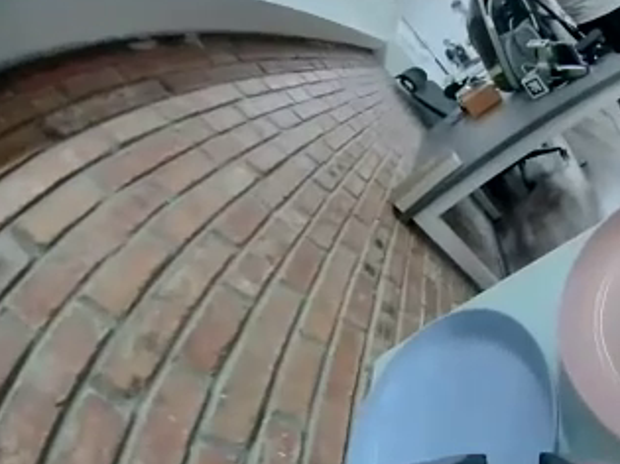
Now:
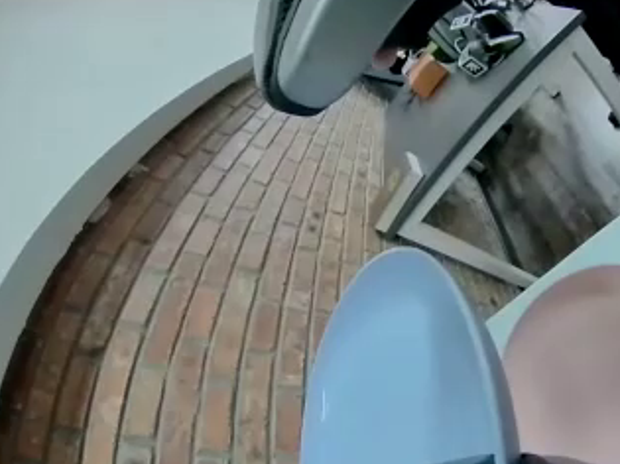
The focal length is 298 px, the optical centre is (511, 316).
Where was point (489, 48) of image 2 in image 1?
[555, 72]
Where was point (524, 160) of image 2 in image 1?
[541, 214]
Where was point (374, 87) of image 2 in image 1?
[419, 112]
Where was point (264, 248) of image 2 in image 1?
[278, 160]
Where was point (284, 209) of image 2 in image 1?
[311, 145]
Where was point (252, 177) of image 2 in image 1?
[293, 108]
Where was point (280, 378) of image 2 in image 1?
[232, 276]
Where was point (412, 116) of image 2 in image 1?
[455, 132]
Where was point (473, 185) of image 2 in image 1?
[486, 226]
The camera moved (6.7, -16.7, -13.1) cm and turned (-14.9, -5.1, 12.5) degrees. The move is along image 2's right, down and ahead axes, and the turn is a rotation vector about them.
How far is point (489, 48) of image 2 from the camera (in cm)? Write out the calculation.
Same point in image 1: (555, 72)
Lens distortion: too large to triangulate
Estimated depth ≈ 63.1 cm
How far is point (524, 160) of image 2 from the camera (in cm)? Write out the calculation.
Same point in image 1: (541, 214)
Lens distortion: too large to triangulate
Estimated depth ≈ 170.9 cm
